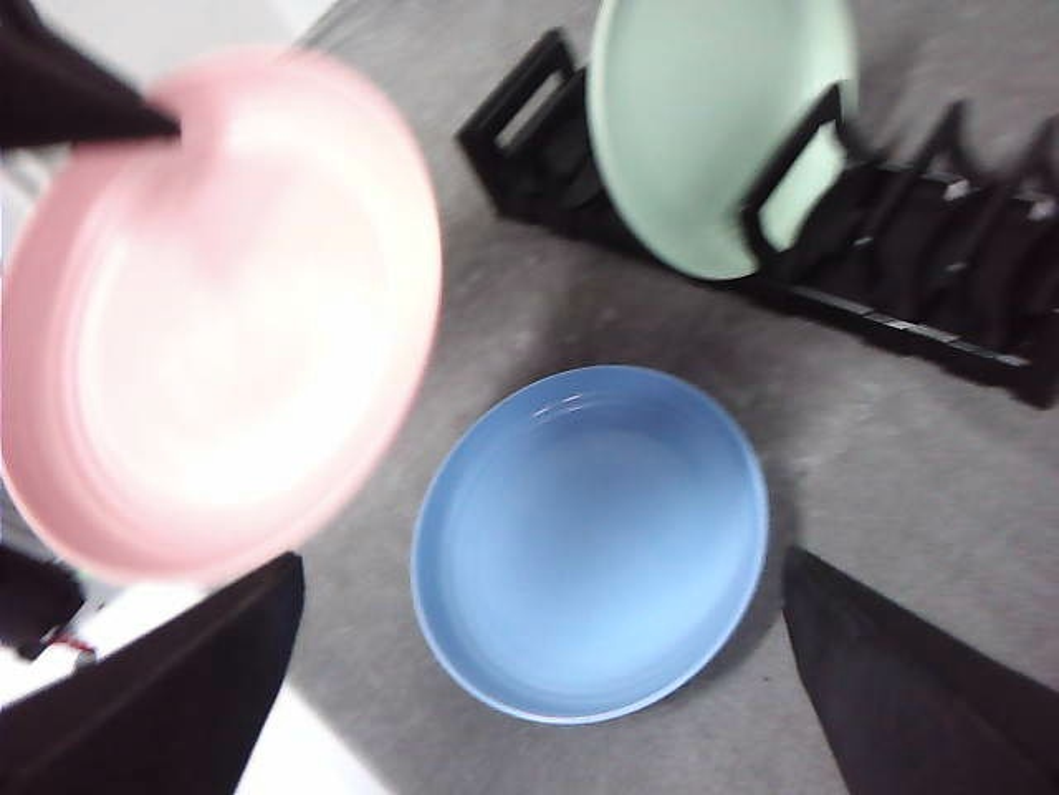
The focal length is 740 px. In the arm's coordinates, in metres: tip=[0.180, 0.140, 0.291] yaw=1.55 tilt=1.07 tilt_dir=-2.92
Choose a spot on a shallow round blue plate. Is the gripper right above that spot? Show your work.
Shallow round blue plate: at (588, 539)
Where the gripper would land: below the image
Offset right in the image ≈ -0.079 m
Offset up in the image ≈ 0.135 m
Image right, in the arm's axes = (cos(yaw), sin(yaw)) = (cos(1.55), sin(1.55)) = (0.021, 1.000)
Image up, in the arm's axes = (-sin(yaw), cos(yaw)) = (-1.000, 0.021)
Move = offset right * image right + offset up * image up = -0.079 * (0.021, 1.000) + 0.135 * (-1.000, 0.021) = (-0.137, -0.076) m
Goal = tip + move = (0.180, 0.140) + (-0.137, -0.076) = (0.043, 0.064) m
Length of the move = sqrt((-0.137)^2 + (-0.076)^2) = 0.157 m
Lined up (within 0.02 m)? 0.157 >= 0.02, so no
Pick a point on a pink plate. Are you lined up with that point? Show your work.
Pink plate: at (215, 313)
Where the gripper would land: below the image
Offset right in the image ≈ -0.161 m
Offset up in the image ≈ 0.155 m
Image right, in the arm's axes = (cos(yaw), sin(yaw)) = (cos(1.55), sin(1.55)) = (0.021, 1.000)
Image up, in the arm's axes = (-sin(yaw), cos(yaw)) = (-1.000, 0.021)
Move = offset right * image right + offset up * image up = -0.161 * (0.021, 1.000) + 0.155 * (-1.000, 0.021) = (-0.158, -0.158) m
Goal = tip + move = (0.180, 0.140) + (-0.158, -0.158) = (0.022, -0.018) m
Length of the move = sqrt((-0.158)^2 + (-0.158)^2) = 0.223 m
Lined up (within 0.02 m)? 0.223 >= 0.02, so no
